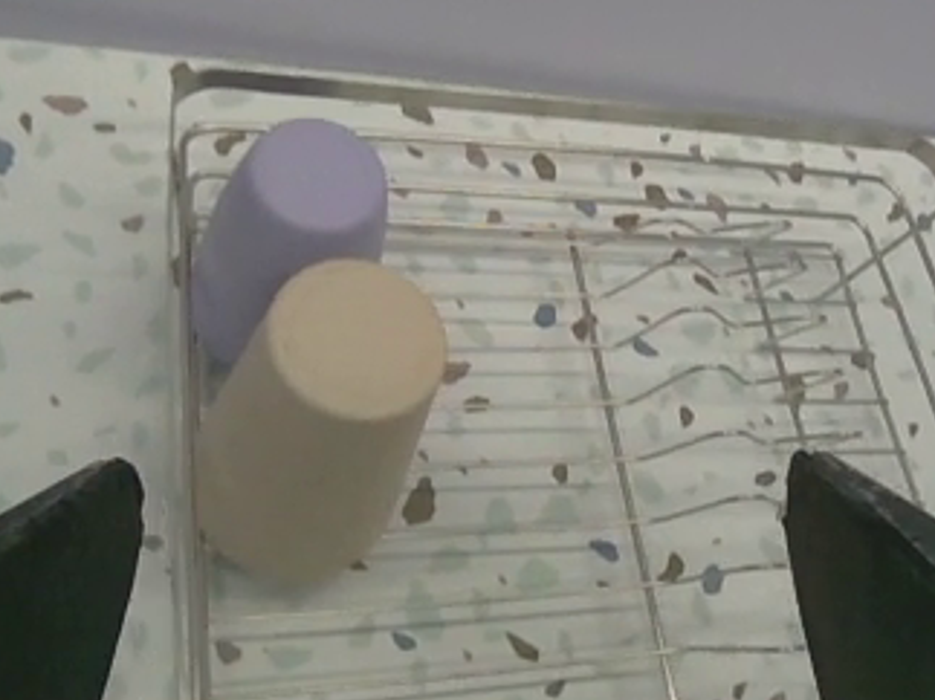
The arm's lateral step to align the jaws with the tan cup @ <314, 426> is 0.06 m left.
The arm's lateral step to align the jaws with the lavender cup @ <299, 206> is 0.07 m left.
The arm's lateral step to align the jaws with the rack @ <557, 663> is 0.02 m right.
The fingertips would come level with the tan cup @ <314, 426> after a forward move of 0.13 m.
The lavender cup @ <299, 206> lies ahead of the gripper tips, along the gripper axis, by 0.22 m.
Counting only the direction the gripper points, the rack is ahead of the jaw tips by 0.13 m.
